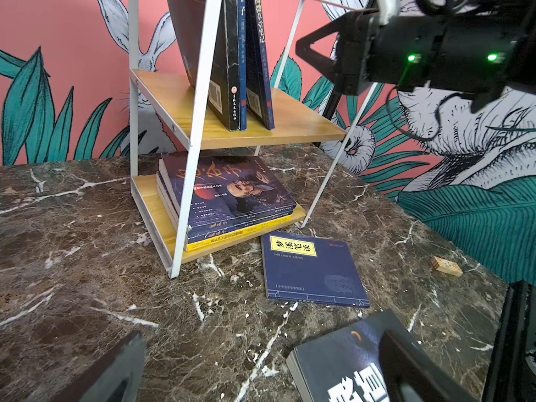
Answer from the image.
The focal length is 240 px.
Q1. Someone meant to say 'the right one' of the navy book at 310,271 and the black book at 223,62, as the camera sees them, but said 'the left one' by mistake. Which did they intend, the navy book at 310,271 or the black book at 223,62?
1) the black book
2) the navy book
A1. 2)

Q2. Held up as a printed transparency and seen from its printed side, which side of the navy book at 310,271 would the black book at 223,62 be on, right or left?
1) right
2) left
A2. 2)

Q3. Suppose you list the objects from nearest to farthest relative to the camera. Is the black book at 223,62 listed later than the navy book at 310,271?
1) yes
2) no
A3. 2)

